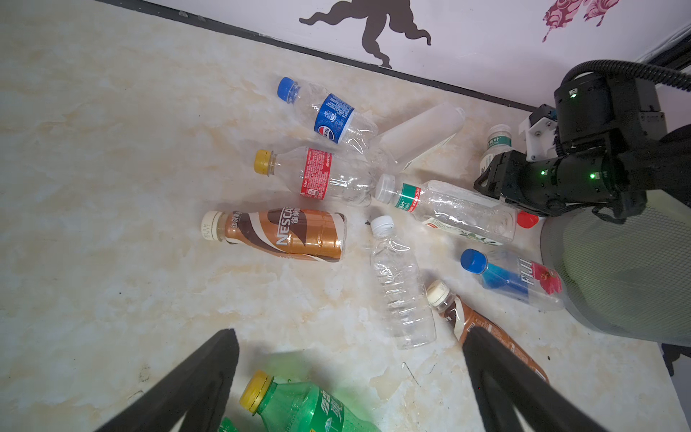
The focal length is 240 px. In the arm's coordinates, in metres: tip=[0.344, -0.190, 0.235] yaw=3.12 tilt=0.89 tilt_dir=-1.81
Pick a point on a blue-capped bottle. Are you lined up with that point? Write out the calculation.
Blue-capped bottle: pixel (320, 110)
Spot straight below the gripper: (297, 325)
Gap right in the picture ≈ 0.006 m
Gap up in the picture ≈ 0.259 m
Picture right, in the arm's axes = (cos(yaw), sin(yaw)) = (cos(3.12), sin(3.12)) = (-1.000, 0.022)
Picture up, in the arm's axes = (-sin(yaw), cos(yaw)) = (-0.022, -1.000)
Move = gap right × picture right + gap up × picture up = 0.006 × (-1.000, 0.022) + 0.259 × (-0.022, -1.000) = (-0.012, -0.259) m
New position = tip + move = (0.344, -0.190) + (-0.012, -0.259) = (0.332, -0.449) m
Distance to move = √((-0.012)² + (-0.259)²) = 0.259 m
Lined up (within 0.02 m)? 0.259 ≥ 0.02, so no
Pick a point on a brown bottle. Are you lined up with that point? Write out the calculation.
Brown bottle: pixel (291, 233)
Spot straight below the gripper: (297, 325)
Gap right in the picture ≈ -0.019 m
Gap up in the picture ≈ 0.090 m
Picture right, in the arm's axes = (cos(yaw), sin(yaw)) = (cos(3.12), sin(3.12)) = (-1.000, 0.022)
Picture up, in the arm's axes = (-sin(yaw), cos(yaw)) = (-0.022, -1.000)
Move = gap right × picture right + gap up × picture up = -0.019 × (-1.000, 0.022) + 0.090 × (-0.022, -1.000) = (0.017, -0.090) m
New position = tip + move = (0.344, -0.190) + (0.017, -0.090) = (0.361, -0.280) m
Distance to move = √(0.017² + (-0.090)²) = 0.092 m
Lined up (within 0.02 m)? 0.092 ≥ 0.02, so no
